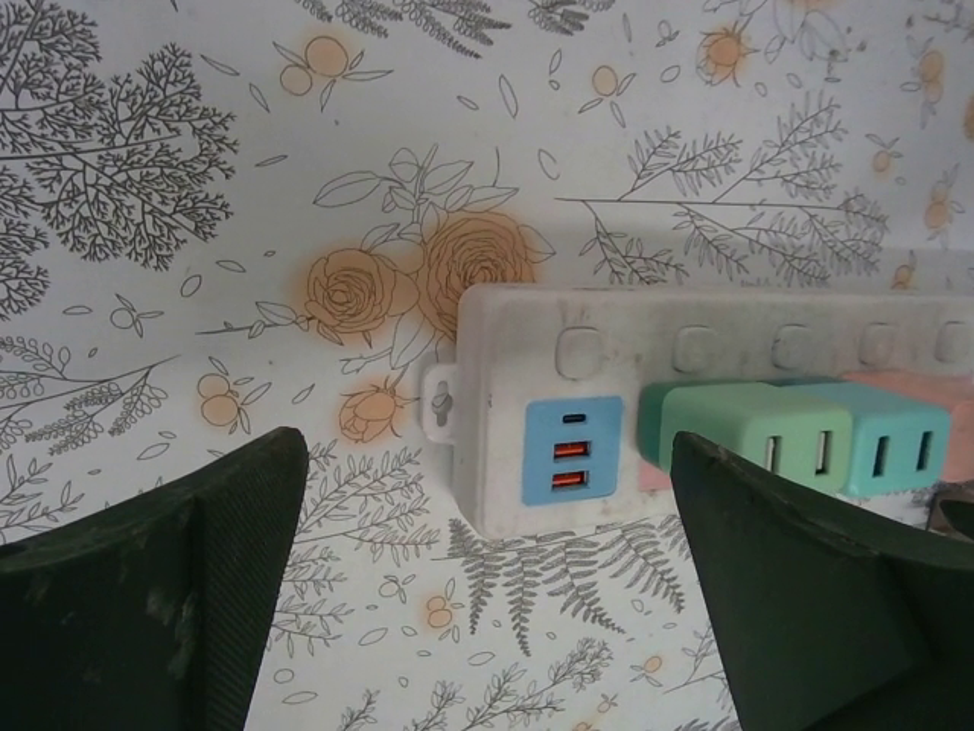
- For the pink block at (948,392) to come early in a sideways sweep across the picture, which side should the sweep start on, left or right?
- Right
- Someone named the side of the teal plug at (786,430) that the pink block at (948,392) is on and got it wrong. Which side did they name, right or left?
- Left
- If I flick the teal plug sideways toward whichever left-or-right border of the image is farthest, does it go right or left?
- Left
